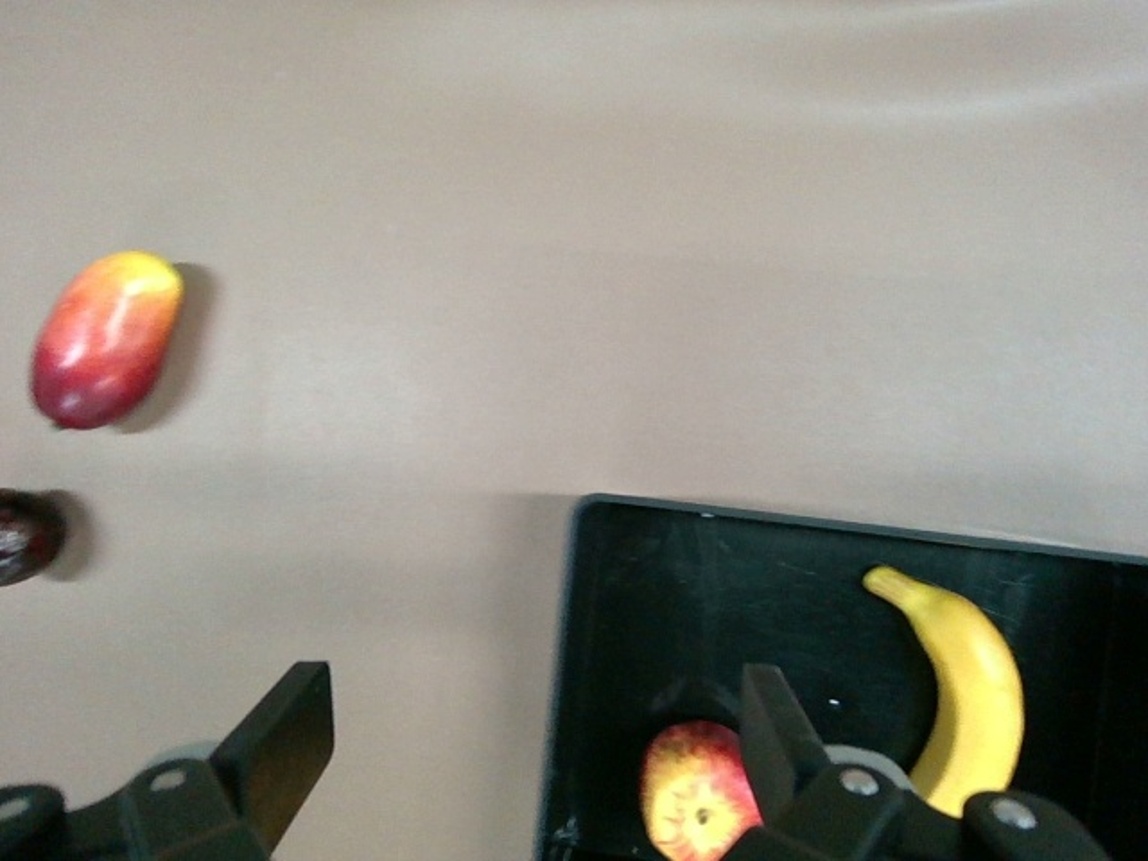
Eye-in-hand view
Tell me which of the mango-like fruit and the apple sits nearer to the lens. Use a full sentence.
Comparing the mango-like fruit with the apple, the nearer to the camera is the apple.
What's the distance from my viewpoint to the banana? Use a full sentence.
The camera depth at the banana is 372 millimetres.
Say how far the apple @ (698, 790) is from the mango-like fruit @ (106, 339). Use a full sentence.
From the apple to the mango-like fruit it is 422 millimetres.
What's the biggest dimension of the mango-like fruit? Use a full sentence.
Measured end to end, the mango-like fruit is approximately 120 millimetres.
